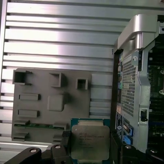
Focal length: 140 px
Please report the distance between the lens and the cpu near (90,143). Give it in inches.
5.9 in.
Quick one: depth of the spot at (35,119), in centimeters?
38.5 cm.
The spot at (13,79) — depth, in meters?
0.350 m.
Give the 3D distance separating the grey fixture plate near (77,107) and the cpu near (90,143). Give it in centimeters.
23.7 cm.
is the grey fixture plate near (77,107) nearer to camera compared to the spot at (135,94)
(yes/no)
No.
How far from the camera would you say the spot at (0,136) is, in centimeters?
39.2 cm.
